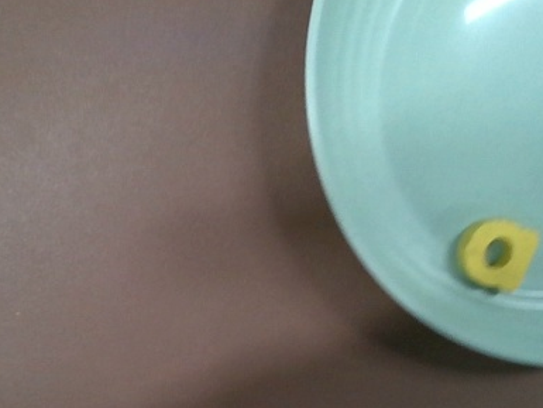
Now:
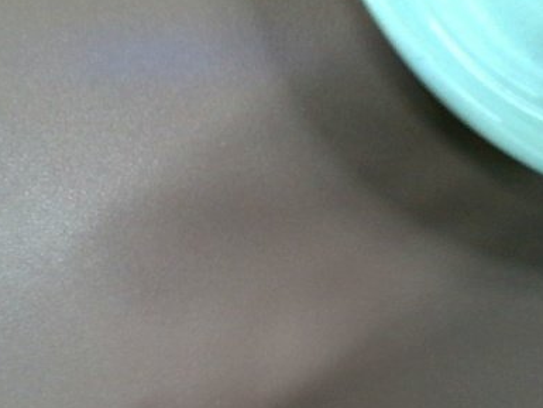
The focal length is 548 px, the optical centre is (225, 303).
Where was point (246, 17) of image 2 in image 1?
[255, 163]
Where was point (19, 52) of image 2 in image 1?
[100, 152]
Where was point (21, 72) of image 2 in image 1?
[99, 165]
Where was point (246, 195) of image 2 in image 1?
[232, 276]
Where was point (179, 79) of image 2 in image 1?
[204, 193]
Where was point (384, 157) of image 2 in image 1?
[326, 270]
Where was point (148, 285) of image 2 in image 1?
[155, 321]
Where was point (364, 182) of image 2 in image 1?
[311, 283]
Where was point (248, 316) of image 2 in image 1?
[218, 354]
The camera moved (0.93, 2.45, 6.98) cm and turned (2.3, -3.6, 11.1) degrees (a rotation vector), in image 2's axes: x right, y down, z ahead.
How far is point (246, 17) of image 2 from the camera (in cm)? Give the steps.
In image 1: (255, 163)
Lens distortion: small
With the camera's turn undone = (255, 163) rotated by (-2.3, 3.6, -11.1) degrees = (264, 179)
Parallax in y = 179 - 17 = 162 px
Pixels from centre = 179 - 303 = -124 px
Depth = (focal length * move down - pixels from centre * move ahead) / parallax = (548 * 2.45 - (-124) * 6.98) / 162 = (1342.6 - (-865.52)) / 162 = 2208.12 / 162 = 13.6 cm
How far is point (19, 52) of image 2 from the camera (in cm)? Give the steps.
In image 1: (100, 152)
Lens distortion: small
With the camera's turn undone = (100, 152) rotated by (-2.3, 3.6, -11.1) degrees = (113, 200)
Parallax in y = 200 - 52 = 148 px
Pixels from centre = 200 - 303 = -103 px
Depth = (focal length * move down - pixels from centre * move ahead) / parallax = (548 * 2.45 - (-103) * 6.98) / 148 = (1342.6 - (-718.94)) / 148 = 2061.54 / 148 = 13.9 cm
